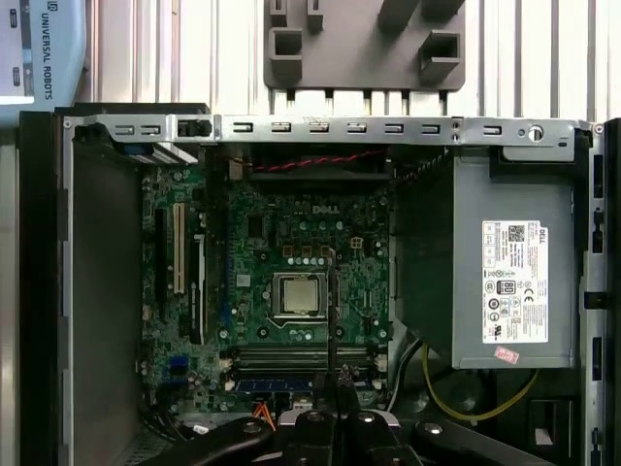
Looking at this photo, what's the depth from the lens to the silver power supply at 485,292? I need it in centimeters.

24.2 centimeters

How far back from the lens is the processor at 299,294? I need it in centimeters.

37.7 centimeters

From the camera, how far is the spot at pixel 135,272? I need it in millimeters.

366 millimeters

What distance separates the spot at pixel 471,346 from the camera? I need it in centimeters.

24.2 centimeters

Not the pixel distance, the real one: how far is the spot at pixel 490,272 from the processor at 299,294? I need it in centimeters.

18.6 centimeters

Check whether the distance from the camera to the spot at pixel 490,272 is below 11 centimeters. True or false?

false

